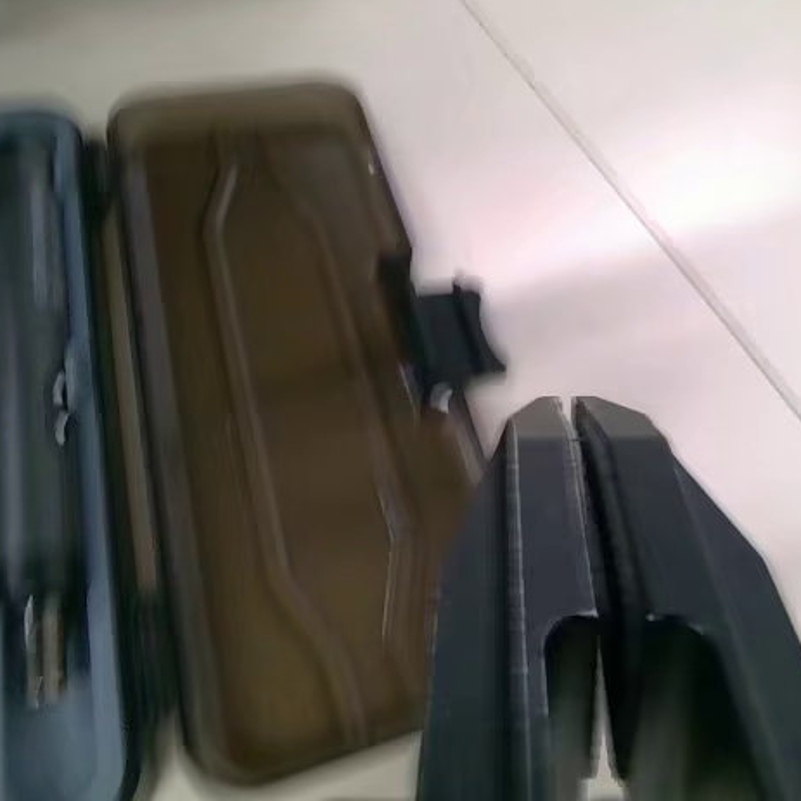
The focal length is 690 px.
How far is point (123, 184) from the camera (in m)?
0.204
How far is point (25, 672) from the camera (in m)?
0.140
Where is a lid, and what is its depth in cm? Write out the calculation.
Position in the image: (296, 480)
Endpoints: (122, 448), (466, 414)
Size in pixels = √((466 − 122)² + (448 − 414)²) = 346 px
Actual size ≈ 8.6 cm
Depth = focal length × actual size ÷ size in pixels = 690 × 8.6 ÷ 346 = 17.2 cm
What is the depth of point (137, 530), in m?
0.156
